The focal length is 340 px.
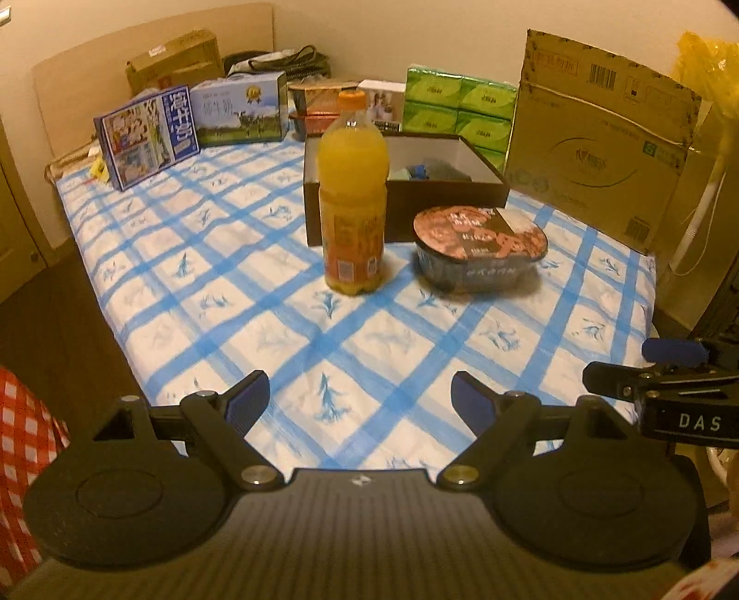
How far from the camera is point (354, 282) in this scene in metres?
0.478

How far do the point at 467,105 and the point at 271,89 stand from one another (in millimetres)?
534

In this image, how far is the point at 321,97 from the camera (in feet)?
2.755

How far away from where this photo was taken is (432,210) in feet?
1.649

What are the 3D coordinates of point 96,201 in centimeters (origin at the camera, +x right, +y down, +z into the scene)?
(-71.9, -24.9, 71.4)

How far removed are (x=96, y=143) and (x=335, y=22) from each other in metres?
1.245

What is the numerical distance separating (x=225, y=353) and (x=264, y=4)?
1.999 m

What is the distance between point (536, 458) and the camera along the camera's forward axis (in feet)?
0.197

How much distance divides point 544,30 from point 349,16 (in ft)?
2.971

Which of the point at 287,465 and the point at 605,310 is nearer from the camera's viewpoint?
the point at 287,465

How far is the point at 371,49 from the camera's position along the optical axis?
1.297 m

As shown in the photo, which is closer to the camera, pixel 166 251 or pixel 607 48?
pixel 166 251

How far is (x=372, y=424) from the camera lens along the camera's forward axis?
0.351 meters

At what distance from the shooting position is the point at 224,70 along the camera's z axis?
1.348 meters

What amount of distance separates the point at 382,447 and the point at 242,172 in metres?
0.713

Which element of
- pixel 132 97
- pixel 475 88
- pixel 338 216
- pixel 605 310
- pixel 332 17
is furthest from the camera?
pixel 332 17

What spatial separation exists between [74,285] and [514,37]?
2.100 meters

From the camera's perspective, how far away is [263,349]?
0.419m

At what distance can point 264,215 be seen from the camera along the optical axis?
0.637m

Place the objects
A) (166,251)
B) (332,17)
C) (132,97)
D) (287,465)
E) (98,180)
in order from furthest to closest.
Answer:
(332,17) > (132,97) > (98,180) > (166,251) > (287,465)

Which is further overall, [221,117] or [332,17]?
[332,17]

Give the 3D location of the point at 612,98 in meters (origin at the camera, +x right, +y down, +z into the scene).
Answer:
(0.500, -0.386, 0.462)

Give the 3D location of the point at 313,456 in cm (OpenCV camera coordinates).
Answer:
(-4.8, 16.8, 32.3)
